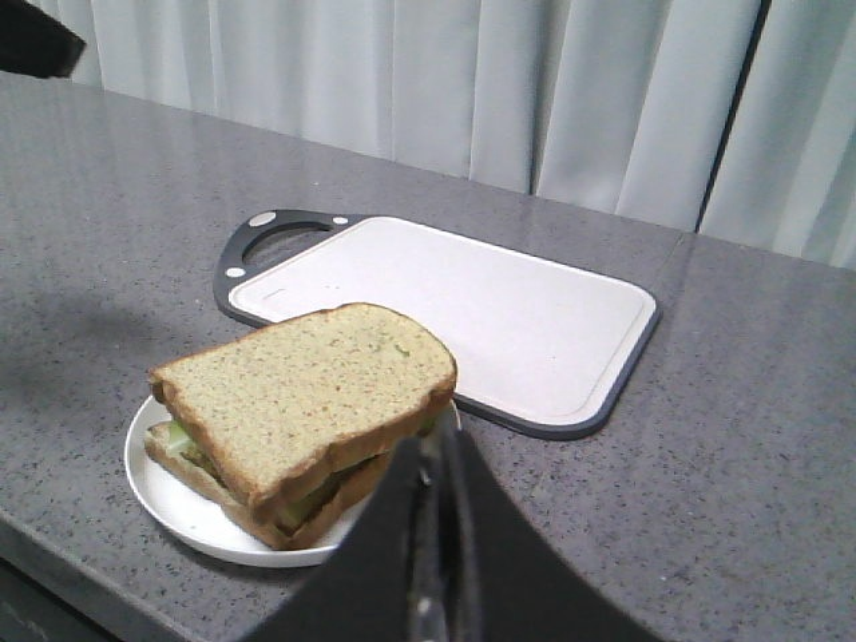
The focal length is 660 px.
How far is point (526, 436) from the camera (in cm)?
41.1
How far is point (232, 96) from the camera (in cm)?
97.6
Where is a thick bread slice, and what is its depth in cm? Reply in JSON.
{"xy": [286, 404], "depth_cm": 32.8}
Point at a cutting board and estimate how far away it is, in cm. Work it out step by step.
Position in the image: (545, 337)
Opposite edges: (221, 258), (629, 373)
Size in pixels = sqrt((629 - 221)**2 + (373 - 258)**2) = 424 px
Physical size ~ 35.2 cm
Depth = focal length * physical size / size in pixels = 660 * 35.2 / 424 = 54.8 cm
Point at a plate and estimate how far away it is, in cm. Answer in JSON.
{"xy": [185, 514], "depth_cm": 33.7}
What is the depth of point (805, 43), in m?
0.613
